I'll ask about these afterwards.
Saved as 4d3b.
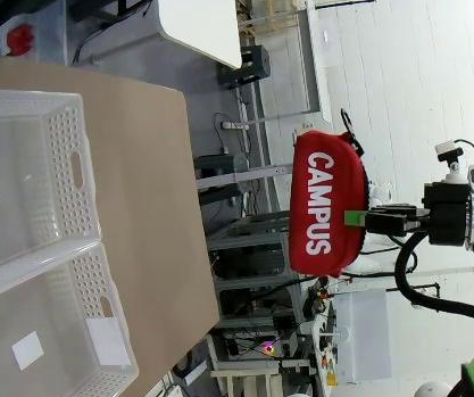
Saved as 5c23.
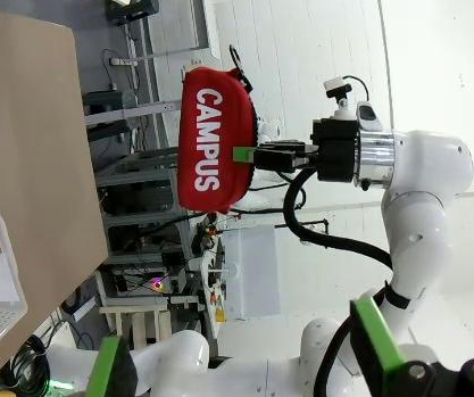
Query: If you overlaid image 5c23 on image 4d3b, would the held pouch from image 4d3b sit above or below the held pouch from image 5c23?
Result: below
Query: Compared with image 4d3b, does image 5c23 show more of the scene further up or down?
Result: down
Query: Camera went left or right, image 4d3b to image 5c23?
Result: right
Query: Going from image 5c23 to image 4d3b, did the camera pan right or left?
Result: left
